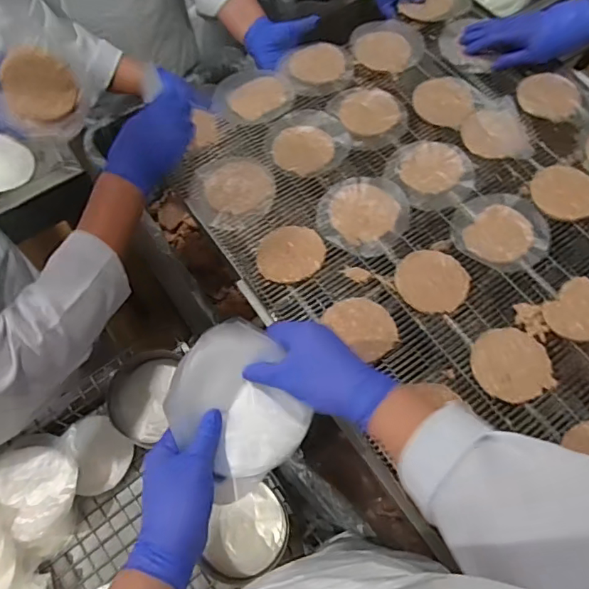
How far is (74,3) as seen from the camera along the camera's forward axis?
80.7 centimetres

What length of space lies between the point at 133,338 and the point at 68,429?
63.0 cm

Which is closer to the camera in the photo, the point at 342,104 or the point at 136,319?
the point at 342,104

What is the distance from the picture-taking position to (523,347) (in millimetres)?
584

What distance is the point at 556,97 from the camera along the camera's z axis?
0.76 meters

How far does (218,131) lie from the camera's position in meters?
0.76

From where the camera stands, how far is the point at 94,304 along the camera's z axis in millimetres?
571

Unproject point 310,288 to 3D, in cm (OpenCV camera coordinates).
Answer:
(2.0, -0.8, 63.1)

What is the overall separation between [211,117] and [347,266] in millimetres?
332

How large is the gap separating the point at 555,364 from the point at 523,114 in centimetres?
38.1

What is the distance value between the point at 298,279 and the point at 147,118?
272mm

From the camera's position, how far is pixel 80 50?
79.3 cm

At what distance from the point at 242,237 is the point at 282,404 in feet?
0.94

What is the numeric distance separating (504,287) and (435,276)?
3.45 inches

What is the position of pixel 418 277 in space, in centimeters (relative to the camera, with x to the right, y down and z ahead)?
(15.5, -2.1, 62.8)

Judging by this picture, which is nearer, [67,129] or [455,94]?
[67,129]

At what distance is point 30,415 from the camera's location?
0.79 m

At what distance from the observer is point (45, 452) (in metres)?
0.80

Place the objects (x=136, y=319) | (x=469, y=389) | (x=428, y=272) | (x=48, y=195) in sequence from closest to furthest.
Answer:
(x=469, y=389)
(x=428, y=272)
(x=48, y=195)
(x=136, y=319)

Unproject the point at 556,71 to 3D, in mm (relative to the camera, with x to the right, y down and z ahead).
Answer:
(402, -342, 773)

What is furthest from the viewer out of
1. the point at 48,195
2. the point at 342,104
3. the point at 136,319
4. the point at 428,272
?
the point at 136,319

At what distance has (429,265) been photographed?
0.63 m

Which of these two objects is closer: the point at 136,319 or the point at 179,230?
the point at 179,230
